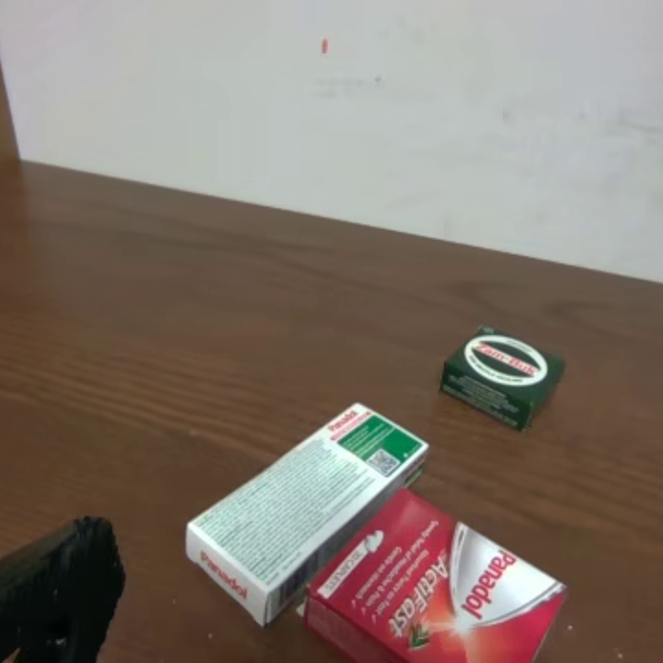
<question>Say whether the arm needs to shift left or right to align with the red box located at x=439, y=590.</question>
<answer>Right.</answer>
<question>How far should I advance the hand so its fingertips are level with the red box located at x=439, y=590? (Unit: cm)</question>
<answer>10.3 centimeters.</answer>
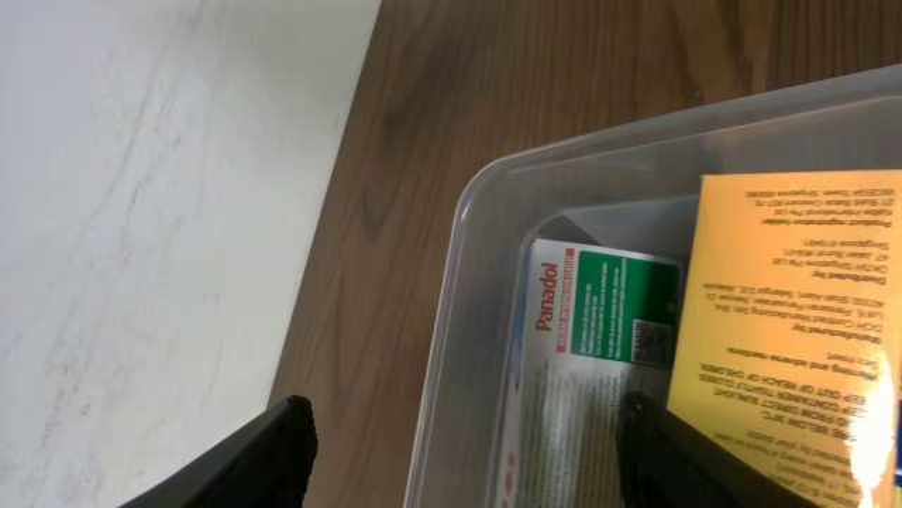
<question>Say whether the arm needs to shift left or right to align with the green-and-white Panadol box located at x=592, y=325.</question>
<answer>Right.</answer>
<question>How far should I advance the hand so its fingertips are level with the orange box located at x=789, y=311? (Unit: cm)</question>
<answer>0.7 centimeters.</answer>
